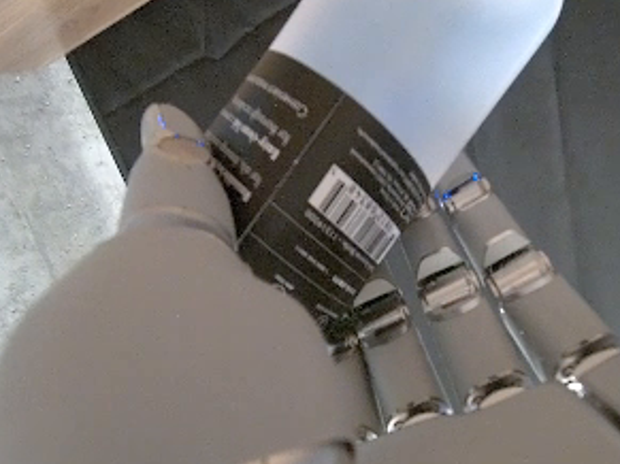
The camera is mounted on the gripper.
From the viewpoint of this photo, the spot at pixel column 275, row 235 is 10.6 centimetres away.
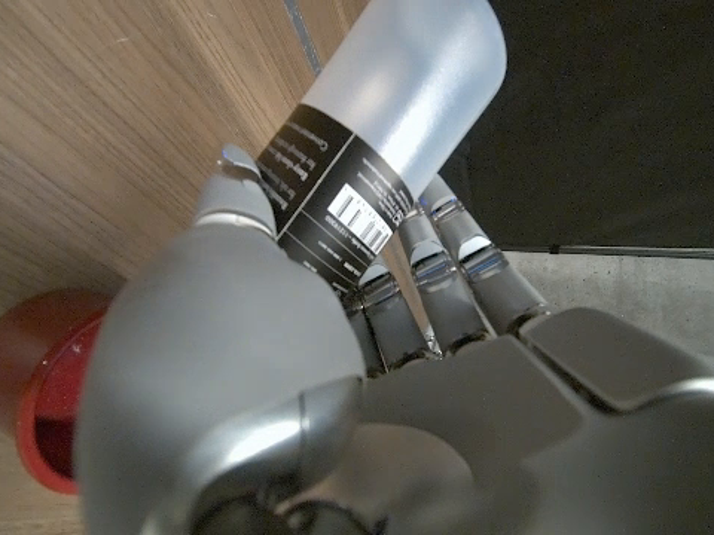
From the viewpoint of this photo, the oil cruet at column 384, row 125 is 10.1 centimetres away.
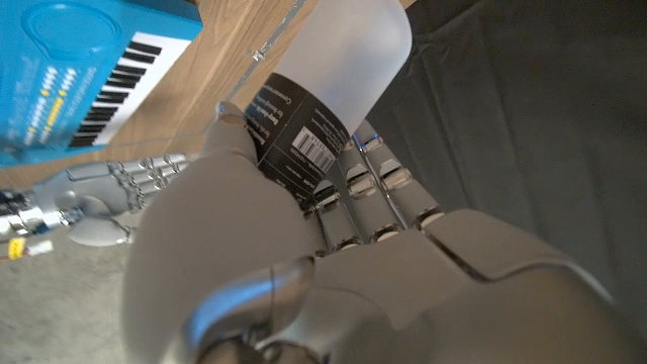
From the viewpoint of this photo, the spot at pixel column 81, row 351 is 74.4 centimetres away.
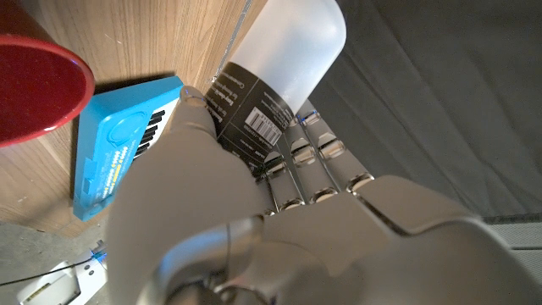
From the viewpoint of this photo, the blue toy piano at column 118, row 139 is 32.9 centimetres away.
